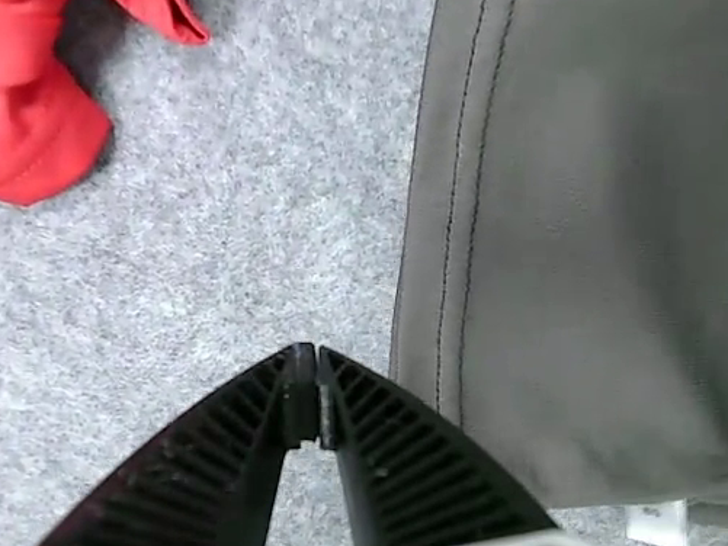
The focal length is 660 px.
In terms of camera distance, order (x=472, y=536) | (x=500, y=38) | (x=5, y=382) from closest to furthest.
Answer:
(x=472, y=536)
(x=500, y=38)
(x=5, y=382)

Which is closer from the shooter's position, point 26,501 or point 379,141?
point 379,141

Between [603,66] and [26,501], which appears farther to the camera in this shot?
[26,501]

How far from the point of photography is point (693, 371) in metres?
0.199

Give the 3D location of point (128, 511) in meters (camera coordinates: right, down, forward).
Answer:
(-0.031, 0.031, 0.086)

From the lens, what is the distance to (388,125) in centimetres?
17.5

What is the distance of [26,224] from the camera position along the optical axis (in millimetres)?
184

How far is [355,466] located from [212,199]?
0.345ft

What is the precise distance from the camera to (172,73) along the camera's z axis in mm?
170

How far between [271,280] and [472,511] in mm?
114

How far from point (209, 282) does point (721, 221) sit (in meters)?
0.144

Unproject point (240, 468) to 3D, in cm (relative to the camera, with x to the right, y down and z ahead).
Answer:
(-1.8, 2.8, 9.6)

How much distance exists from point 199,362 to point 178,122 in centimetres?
7.2

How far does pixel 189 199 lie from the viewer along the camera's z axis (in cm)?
18.2

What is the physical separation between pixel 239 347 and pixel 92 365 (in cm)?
4.6

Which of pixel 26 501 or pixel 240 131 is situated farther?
pixel 26 501

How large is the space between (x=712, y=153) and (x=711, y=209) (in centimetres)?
1.6

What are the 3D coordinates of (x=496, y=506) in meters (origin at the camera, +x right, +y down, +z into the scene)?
(0.017, 0.031, 0.088)

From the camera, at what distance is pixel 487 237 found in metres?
0.186

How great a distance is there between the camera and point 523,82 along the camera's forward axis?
0.172 metres

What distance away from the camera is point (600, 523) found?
0.719 feet

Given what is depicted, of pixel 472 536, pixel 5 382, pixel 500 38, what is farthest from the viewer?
pixel 5 382

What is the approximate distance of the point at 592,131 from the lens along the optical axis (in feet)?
0.577
